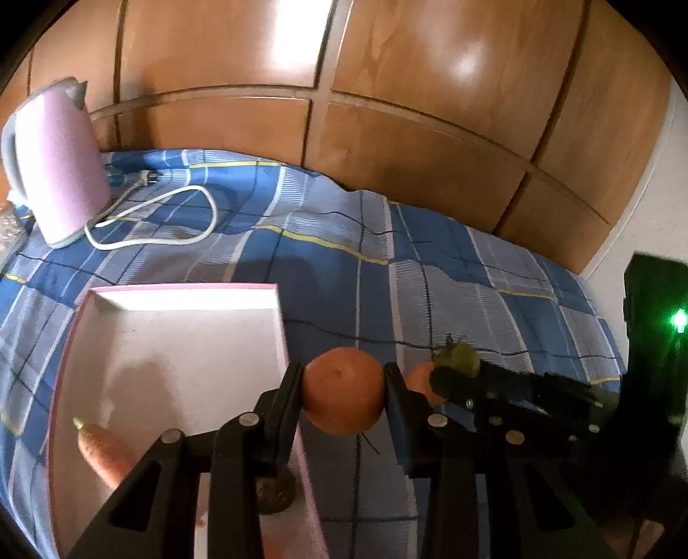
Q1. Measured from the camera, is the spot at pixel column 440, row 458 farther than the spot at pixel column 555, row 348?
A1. no

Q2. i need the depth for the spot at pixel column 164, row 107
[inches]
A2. approx. 10.7 in

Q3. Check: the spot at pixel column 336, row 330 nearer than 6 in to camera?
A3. no

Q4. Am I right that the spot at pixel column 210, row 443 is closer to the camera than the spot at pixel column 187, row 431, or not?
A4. yes

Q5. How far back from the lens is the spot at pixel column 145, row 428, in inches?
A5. approx. 5.3 in

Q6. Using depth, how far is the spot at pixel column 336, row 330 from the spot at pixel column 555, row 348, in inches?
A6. approx. 12.4 in

